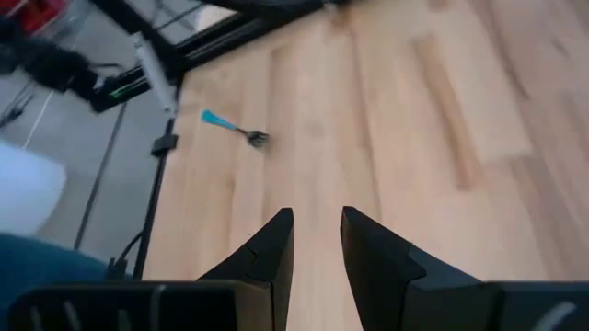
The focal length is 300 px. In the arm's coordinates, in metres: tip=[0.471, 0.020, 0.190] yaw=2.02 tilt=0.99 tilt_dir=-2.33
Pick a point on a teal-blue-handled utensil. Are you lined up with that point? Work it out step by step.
Teal-blue-handled utensil: pixel (256, 137)
Going straight down, the gripper lands at: (409, 288)
Gap right in the image ≈ -0.161 m
Gap up in the image ≈ 0.204 m
Image right, in the arm's axes = (cos(yaw), sin(yaw)) = (cos(2.02), sin(2.02)) = (-0.434, 0.901)
Image up, in the arm's axes = (-sin(yaw), cos(yaw)) = (-0.901, -0.434)
Move = gap right × image right + gap up × image up = -0.161 × (-0.434, 0.901) + 0.204 × (-0.901, -0.434) = (-0.114, -0.234) m
Goal = tip + move = (0.471, 0.020) + (-0.114, -0.234) = (0.357, -0.214) m
Distance to move = √((-0.114)² + (-0.234)²) = 0.260 m
Lined up (within 0.02 m)? 0.260 ≥ 0.02, so no
